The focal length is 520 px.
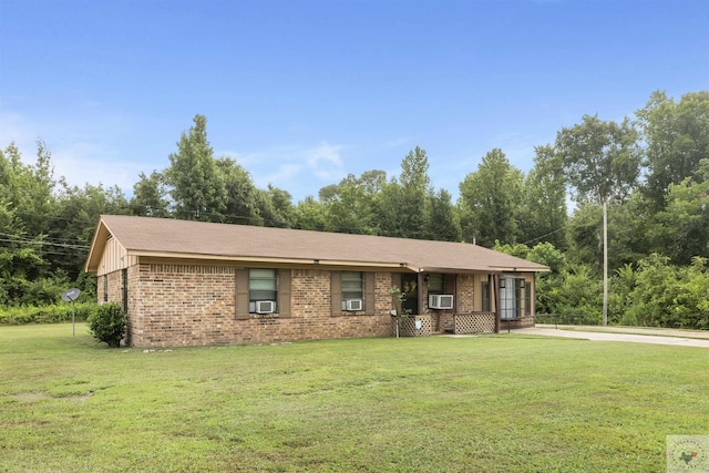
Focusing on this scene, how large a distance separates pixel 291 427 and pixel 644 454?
10.0 ft

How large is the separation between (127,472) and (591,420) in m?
4.30

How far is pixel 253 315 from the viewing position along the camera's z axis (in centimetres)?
1409

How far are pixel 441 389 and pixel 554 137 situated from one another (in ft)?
134

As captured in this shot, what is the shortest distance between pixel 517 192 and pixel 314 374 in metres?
36.8

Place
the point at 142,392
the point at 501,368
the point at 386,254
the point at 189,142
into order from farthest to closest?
the point at 189,142 → the point at 386,254 → the point at 501,368 → the point at 142,392

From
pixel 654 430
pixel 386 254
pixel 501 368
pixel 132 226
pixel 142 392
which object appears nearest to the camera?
pixel 654 430

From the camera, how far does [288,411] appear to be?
567 centimetres

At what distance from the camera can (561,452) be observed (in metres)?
4.25

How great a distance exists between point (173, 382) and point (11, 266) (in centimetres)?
2862

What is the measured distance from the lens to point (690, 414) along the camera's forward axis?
5477mm

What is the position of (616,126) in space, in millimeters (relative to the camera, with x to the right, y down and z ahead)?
(20628, -8635, 40938)

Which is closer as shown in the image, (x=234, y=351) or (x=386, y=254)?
(x=234, y=351)

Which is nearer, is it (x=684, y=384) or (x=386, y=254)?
(x=684, y=384)

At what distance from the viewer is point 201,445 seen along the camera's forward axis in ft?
14.5

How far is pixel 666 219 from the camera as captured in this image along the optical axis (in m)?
30.3

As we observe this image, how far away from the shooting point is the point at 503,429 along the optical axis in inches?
194

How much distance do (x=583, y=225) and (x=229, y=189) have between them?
24.8 metres

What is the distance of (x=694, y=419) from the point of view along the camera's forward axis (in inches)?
208

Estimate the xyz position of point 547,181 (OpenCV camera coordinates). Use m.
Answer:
(15.78, -4.52, 42.44)

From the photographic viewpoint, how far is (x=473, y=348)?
1209 cm

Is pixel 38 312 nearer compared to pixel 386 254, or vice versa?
pixel 386 254

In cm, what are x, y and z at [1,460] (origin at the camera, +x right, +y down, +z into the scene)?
(-278, 176, 410)
